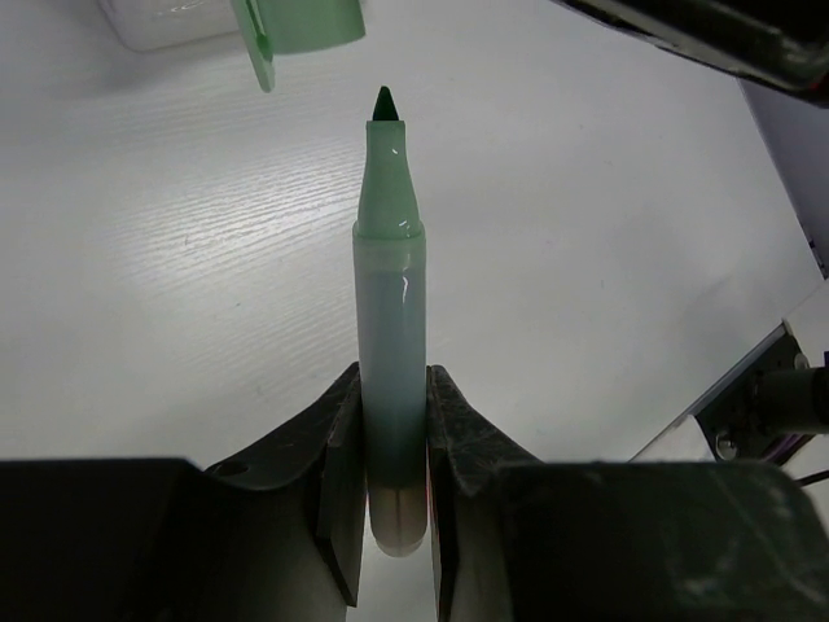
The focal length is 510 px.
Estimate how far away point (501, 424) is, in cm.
37.3
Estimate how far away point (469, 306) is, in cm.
37.7
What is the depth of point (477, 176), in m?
0.40
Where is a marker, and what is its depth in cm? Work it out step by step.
Pixel: (390, 236)
Edge pixels: (358, 323), (424, 319)
Size in pixels = sqrt((424 - 358)**2 + (323 - 319)**2) = 66 px
Real size ~ 1.3 cm
Depth = focal length * real size / size in pixels = 510 * 1.3 / 66 = 10.0 cm
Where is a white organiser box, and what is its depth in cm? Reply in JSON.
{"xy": [148, 25], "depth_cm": 28.2}
